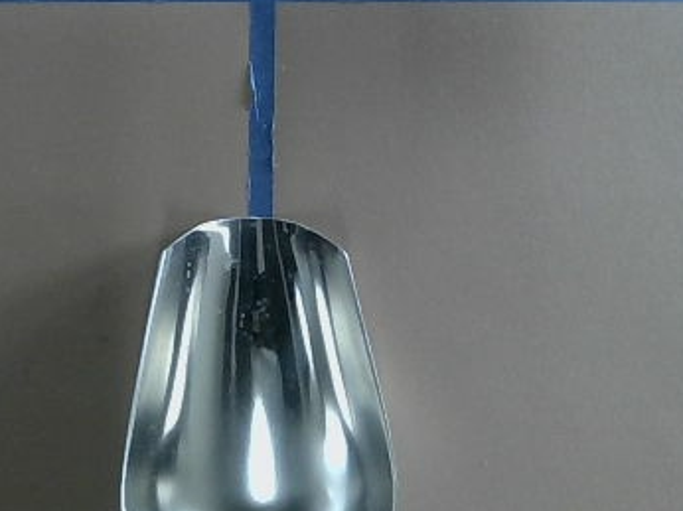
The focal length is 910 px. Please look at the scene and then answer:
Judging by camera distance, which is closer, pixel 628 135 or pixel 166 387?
pixel 166 387

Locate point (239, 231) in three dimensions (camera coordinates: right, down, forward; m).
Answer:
(-0.039, -0.009, 0.345)

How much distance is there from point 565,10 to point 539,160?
5.9cm

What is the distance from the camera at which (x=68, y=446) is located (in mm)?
354

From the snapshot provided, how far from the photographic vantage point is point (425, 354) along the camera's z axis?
36.6cm

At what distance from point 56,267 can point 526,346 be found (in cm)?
18.7

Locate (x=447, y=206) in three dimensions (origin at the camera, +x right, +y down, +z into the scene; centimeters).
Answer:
(4.1, -1.9, 36.3)

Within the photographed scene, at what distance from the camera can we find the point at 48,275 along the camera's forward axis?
35.0cm

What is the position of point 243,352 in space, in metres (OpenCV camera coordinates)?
(-0.036, 0.036, 0.336)

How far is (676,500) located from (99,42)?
28.9cm

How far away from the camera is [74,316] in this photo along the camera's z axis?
35.2 cm

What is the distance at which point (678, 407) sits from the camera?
1.231 feet

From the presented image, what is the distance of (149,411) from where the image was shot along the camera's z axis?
32.4 centimetres

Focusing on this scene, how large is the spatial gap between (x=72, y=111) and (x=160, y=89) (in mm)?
36

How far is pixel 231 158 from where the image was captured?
0.35 m

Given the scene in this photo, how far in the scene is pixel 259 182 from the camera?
0.36m

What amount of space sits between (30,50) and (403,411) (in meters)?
0.20

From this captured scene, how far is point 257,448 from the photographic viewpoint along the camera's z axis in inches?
13.10

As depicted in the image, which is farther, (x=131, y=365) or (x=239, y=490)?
(x=131, y=365)

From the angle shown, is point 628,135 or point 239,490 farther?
point 628,135

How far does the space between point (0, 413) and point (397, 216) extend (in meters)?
0.17
